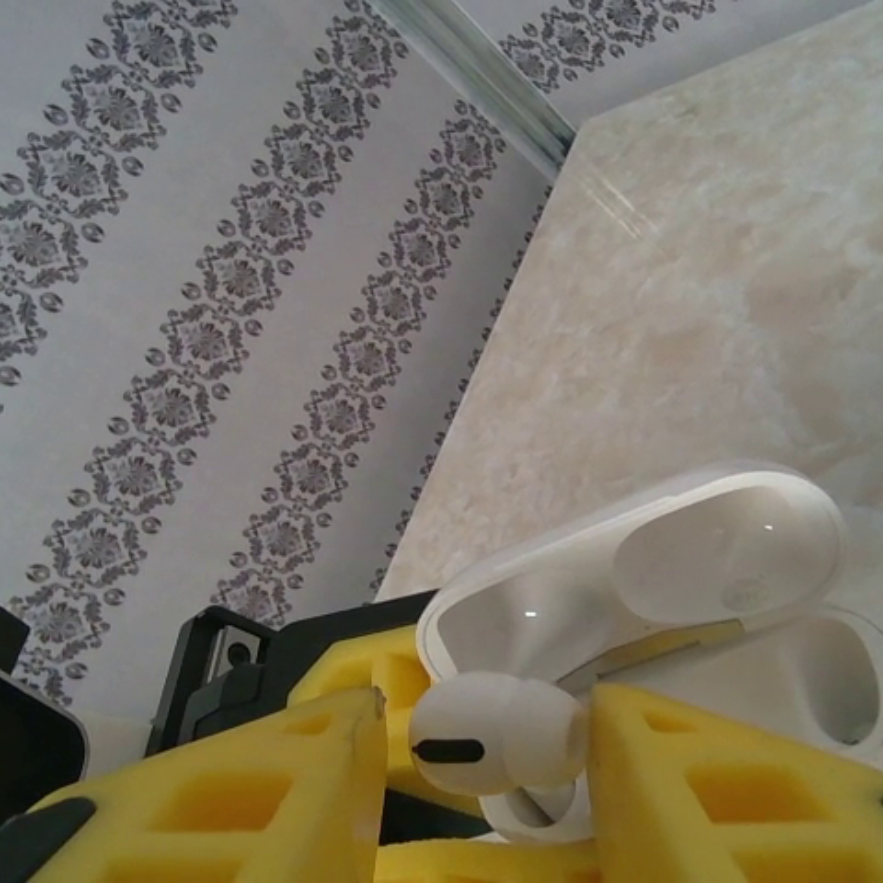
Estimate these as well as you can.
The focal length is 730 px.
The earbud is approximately 1.4 cm in width.
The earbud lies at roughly 8.6 cm from the camera.
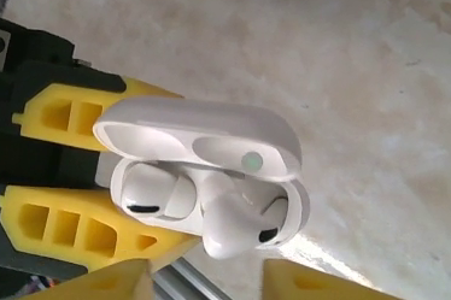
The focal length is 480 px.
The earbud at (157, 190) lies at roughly 13.6 cm from the camera.
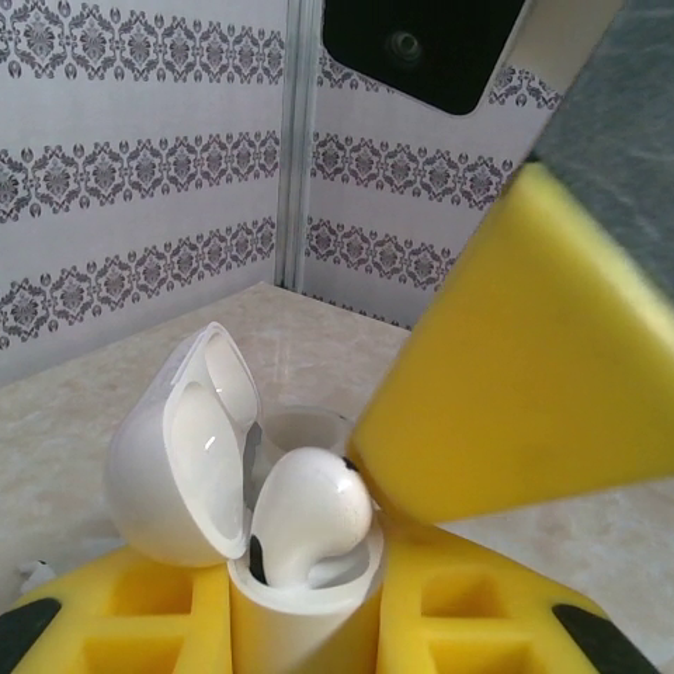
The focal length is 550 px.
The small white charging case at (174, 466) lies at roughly 6.0 cm from the camera.
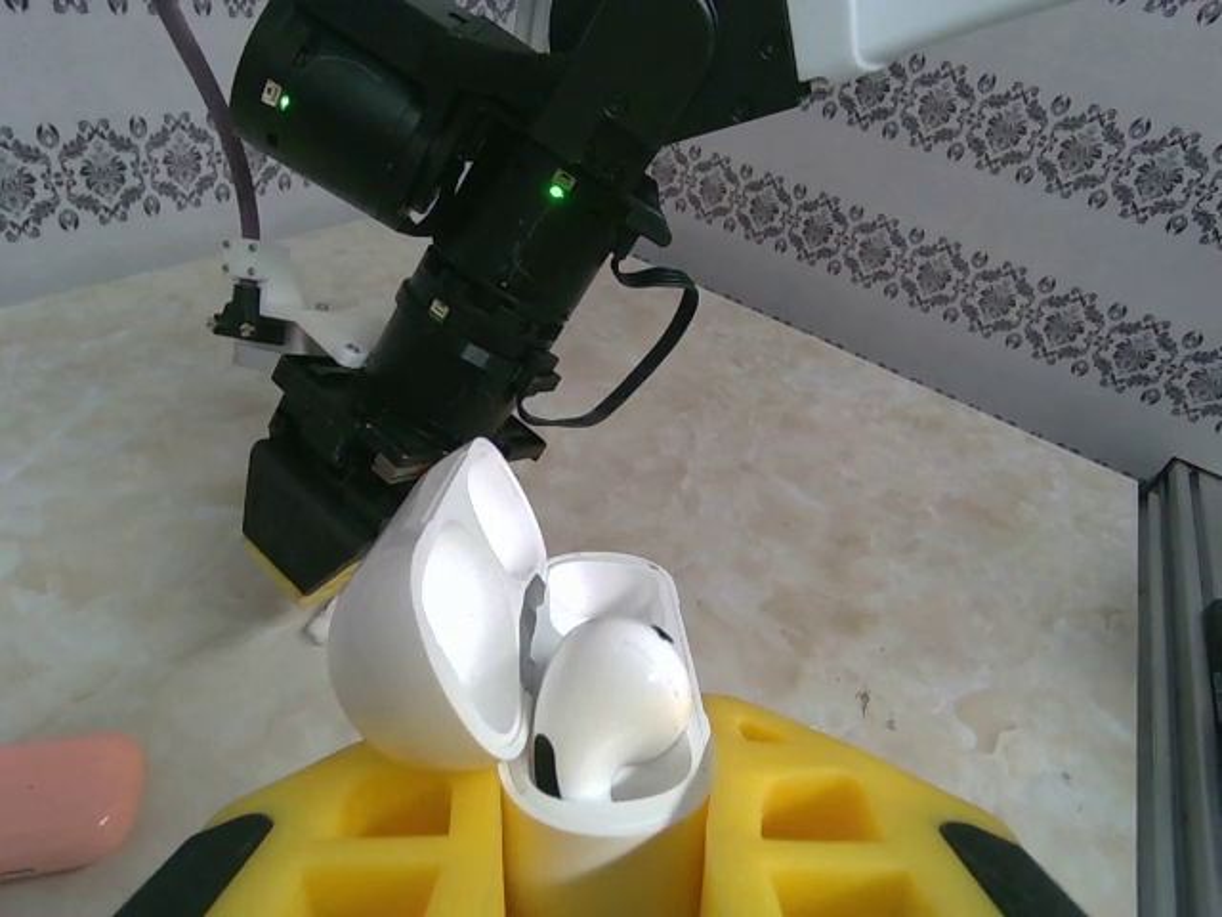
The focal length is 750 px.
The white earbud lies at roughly 7.0 cm from the camera.
